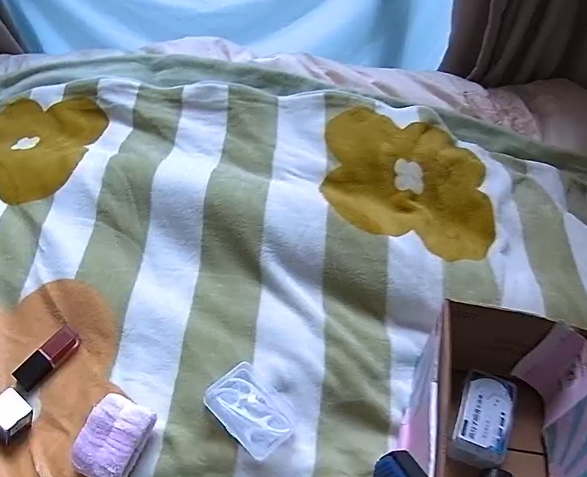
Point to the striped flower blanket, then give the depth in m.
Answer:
(215, 237), 0.517 m

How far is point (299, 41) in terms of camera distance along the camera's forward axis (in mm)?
1039

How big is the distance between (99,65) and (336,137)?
44.0cm

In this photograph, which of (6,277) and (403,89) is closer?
(6,277)

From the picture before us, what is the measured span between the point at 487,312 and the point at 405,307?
10.3 centimetres

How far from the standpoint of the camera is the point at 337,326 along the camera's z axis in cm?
46.5

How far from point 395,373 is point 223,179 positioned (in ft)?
0.986

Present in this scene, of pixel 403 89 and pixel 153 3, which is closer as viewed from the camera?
pixel 403 89

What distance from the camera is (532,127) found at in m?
0.753

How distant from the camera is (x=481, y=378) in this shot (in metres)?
0.410

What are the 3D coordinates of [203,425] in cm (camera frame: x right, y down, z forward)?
(-7.9, 17.1, 38.5)

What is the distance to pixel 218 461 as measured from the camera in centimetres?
36.4

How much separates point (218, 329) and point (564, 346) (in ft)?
1.194

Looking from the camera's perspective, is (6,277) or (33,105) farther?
(33,105)

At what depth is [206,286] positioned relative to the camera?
49.2cm

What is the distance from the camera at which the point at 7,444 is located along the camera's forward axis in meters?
0.337

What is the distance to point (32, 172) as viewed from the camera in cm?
55.4

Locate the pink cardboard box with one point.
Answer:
(570, 413)

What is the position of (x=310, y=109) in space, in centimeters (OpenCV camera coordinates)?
(3.3, -19.6, 67.4)
